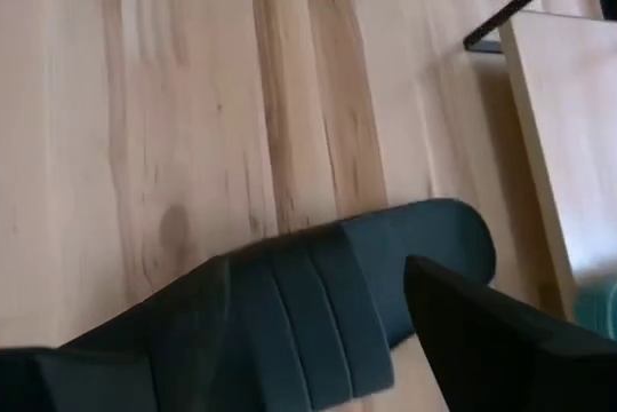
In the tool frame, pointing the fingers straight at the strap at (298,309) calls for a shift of 0.2 inches left and 2.4 inches down.
